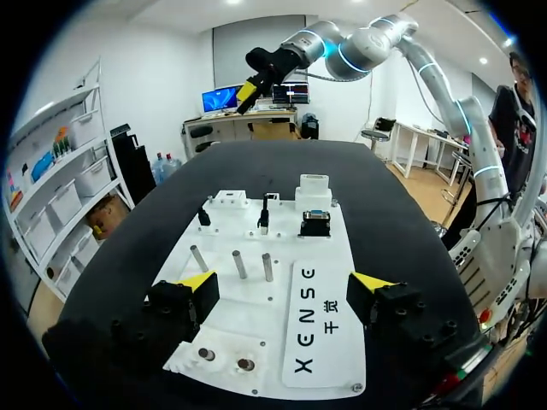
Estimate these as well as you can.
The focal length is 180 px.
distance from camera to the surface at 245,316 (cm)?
It's about 15.6 cm away.
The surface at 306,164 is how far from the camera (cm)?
Estimated at 49.6 cm.
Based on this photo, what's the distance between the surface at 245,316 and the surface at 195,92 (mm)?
3168 mm
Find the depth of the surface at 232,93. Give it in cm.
I'd estimate 244.5 cm.
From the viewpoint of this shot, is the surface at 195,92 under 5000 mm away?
yes
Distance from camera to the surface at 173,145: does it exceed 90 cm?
yes
